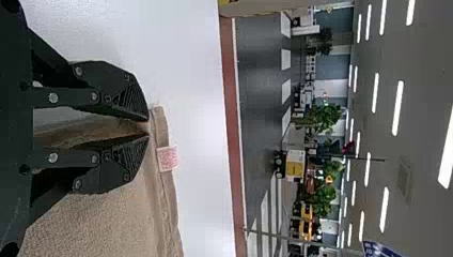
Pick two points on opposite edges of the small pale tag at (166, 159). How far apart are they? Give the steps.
Actual size ~ 1.9 cm
Edge pixels: (159, 160), (177, 158)
Size in the image = sqrt((177 - 159)**2 + (160 - 158)**2) = 18 px
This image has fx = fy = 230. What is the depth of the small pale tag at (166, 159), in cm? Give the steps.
Depth = focal length * actual size / size in the image = 230 * 1.9 / 18 = 24.3 cm
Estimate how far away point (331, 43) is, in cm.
1310.8
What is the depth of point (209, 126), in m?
0.36
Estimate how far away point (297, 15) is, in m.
7.38
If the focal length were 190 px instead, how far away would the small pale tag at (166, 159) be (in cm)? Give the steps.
Depth = focal length * actual size / size in the image = 190 * 1.9 / 18 = 20.1 cm
